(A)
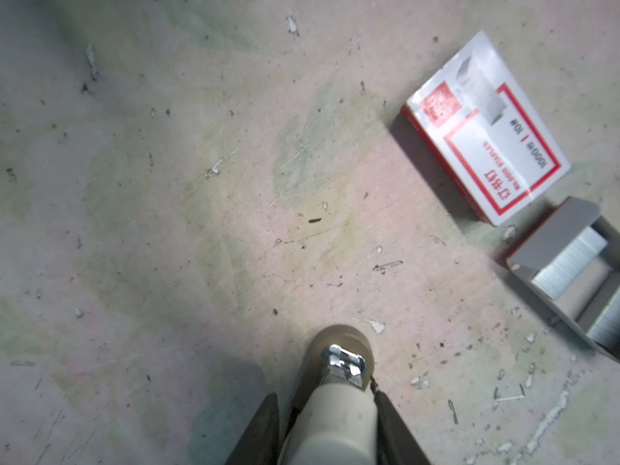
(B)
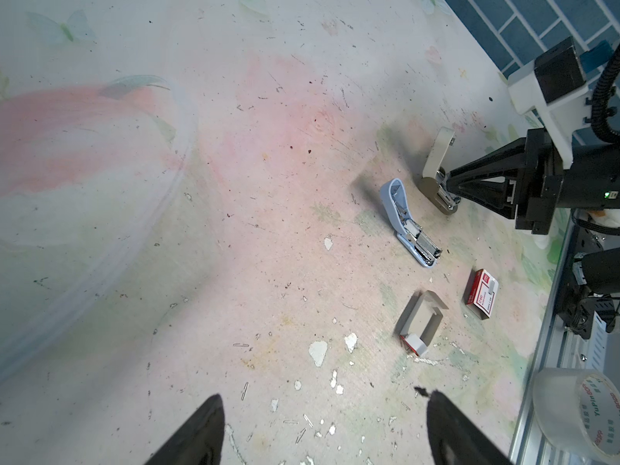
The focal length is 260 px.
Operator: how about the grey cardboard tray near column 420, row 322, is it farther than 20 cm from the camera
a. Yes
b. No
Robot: a
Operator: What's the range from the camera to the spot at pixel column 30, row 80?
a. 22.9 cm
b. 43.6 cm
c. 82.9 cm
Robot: a
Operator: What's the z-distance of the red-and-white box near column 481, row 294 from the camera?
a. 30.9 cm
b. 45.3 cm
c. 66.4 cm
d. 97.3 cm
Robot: a
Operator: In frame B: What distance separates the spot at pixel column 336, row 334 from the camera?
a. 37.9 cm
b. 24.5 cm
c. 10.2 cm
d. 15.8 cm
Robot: b
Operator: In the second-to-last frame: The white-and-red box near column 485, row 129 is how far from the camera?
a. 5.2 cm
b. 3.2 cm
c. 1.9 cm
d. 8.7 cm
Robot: d
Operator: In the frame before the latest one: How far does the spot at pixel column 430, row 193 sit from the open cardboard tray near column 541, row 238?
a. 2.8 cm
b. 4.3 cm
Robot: b
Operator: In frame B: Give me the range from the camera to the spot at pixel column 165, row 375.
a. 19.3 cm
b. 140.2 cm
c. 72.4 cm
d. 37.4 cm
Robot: a
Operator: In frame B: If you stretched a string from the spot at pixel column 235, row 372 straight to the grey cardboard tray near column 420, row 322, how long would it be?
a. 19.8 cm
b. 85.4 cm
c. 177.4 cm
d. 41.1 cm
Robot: a
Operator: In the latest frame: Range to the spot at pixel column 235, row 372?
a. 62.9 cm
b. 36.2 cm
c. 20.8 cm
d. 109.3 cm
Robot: c
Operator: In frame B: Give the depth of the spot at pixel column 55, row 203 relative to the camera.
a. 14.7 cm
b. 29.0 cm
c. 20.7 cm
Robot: c
